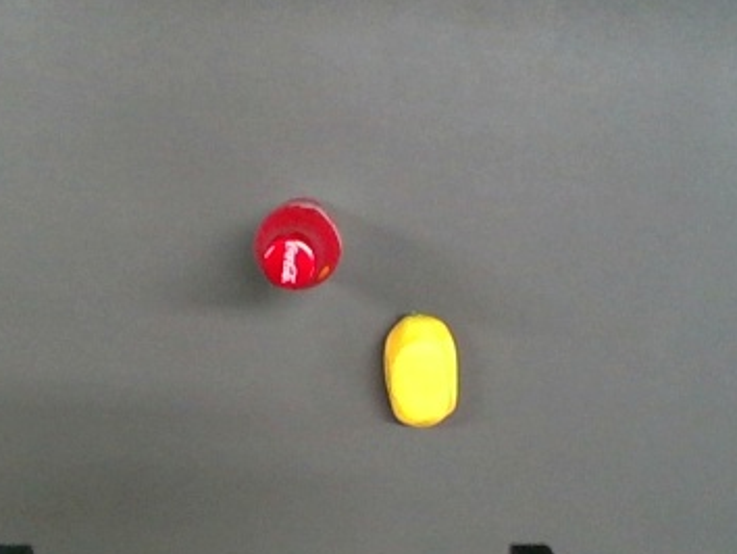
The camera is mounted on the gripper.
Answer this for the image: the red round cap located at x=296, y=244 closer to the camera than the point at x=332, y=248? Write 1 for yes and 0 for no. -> 1
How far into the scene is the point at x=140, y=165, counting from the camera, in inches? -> The camera is 22.4 in from the point at x=140, y=165.
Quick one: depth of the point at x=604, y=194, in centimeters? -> Looks like 59.2 cm.
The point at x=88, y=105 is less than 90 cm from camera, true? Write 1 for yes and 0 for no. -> 1
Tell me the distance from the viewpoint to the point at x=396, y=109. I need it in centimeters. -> Looks like 57.5 cm.
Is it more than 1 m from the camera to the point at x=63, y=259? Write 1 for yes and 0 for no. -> 0
